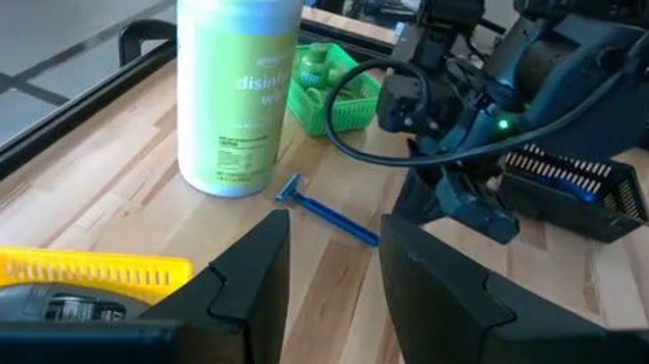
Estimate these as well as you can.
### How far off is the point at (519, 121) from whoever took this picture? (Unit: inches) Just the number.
11.2

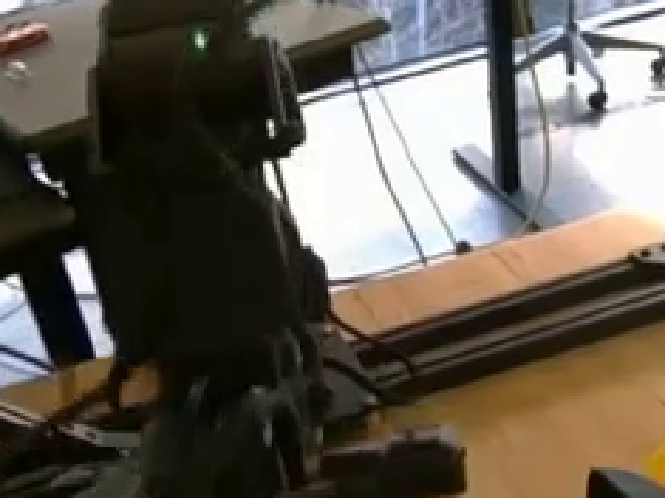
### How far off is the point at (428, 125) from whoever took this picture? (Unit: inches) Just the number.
135.3

